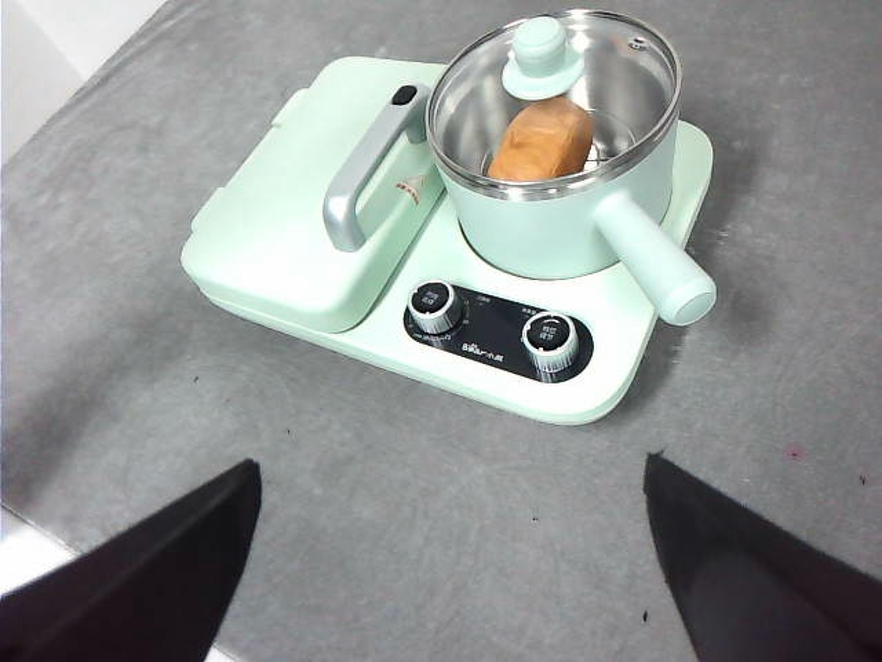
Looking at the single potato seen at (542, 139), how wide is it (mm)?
The single potato seen at (542, 139): about 52 mm.
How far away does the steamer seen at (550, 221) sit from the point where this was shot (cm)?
It's 36.8 cm away.
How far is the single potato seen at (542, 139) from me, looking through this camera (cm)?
It's 37.4 cm away.
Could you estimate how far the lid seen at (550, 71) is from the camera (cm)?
Around 35.3 cm.
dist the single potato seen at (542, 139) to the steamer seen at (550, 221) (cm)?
Estimated: 5.0 cm.
